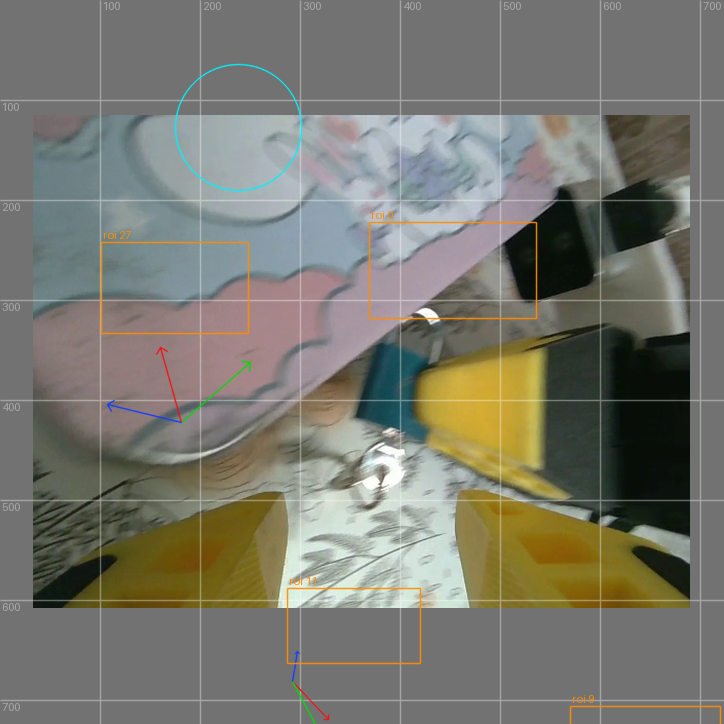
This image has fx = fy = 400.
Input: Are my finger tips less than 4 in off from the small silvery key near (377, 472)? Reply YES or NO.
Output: YES
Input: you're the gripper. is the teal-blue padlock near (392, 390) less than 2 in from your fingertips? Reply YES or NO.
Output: YES
